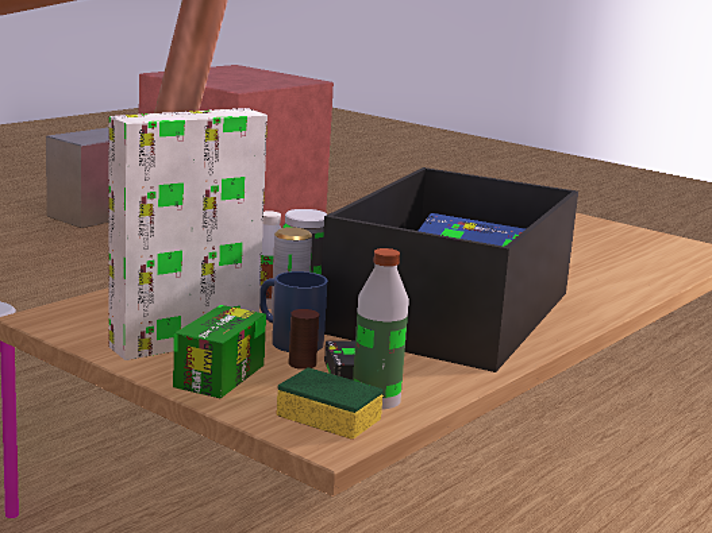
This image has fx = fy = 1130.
Input: how far away is the box at pixel (x=181, y=221) from the camera in this shot
Give it in feet. Digits only.
Output: 5
Input: Work out whether the sponge at pixel (x=330, y=402) or the spot at (x=558, y=352) is the more distant one.
Output: spot at (x=558, y=352)
Input: is the camera less than 9 feet away from the mug at pixel (x=293, y=298)
Yes or no?
Output: Yes
Input: What's the range from the camera to the spot at (x=220, y=143)? Give it in feet. Digits only.
Output: 5
Input: The spot at (x=420, y=362) — depth? Give it in feet. Digits only.
Output: 5
